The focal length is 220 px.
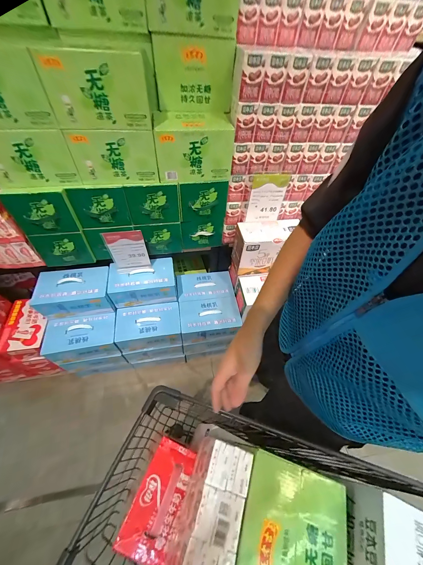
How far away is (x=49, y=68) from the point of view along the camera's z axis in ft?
1.643

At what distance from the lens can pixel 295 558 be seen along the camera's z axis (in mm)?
362

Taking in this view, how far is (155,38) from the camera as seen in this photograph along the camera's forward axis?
0.592 meters

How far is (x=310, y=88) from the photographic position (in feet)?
2.132

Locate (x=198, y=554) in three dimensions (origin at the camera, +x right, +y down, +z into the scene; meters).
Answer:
(-0.020, 0.414, 0.336)

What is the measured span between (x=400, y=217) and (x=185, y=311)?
0.921m

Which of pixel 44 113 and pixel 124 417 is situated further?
pixel 124 417

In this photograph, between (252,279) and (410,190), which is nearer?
(410,190)

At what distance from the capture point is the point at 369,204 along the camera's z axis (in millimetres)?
221

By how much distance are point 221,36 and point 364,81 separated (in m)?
0.441

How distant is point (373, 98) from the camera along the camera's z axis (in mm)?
690

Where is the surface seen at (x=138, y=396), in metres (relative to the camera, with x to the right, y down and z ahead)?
(-0.404, 0.630, 1.227)

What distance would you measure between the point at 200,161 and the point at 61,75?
1.291 feet

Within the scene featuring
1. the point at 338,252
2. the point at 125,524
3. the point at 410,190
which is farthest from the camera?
the point at 125,524

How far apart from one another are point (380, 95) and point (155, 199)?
0.788 metres

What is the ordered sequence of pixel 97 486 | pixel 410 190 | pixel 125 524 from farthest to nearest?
pixel 97 486
pixel 125 524
pixel 410 190

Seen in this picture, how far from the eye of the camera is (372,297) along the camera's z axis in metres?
0.244

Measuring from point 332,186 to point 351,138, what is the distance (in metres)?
0.700

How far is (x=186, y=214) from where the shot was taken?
2.895ft

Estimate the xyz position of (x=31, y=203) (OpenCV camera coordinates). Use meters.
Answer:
(-0.572, -0.251, 0.705)

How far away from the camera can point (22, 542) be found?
34.04 inches

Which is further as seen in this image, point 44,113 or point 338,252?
point 44,113

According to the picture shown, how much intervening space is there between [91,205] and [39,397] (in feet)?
3.168
